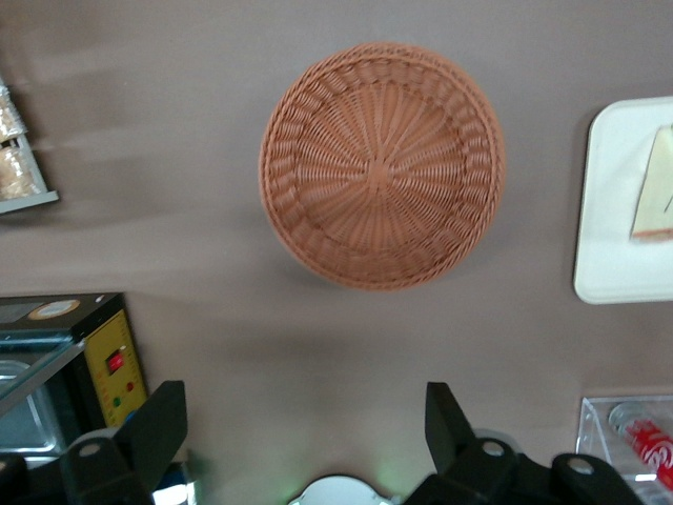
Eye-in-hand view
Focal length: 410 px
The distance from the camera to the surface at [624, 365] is 60.7 cm.
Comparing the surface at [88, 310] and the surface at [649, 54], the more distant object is the surface at [88, 310].
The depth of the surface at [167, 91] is 52.5 cm.
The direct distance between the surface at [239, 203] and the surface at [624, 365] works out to 61.4 cm.
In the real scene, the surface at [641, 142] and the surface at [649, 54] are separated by 10.0 cm, point to point.
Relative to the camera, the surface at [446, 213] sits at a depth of 53.6 cm.
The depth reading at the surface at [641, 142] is 50.5 cm.
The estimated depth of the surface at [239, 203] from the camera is 56.6 cm.
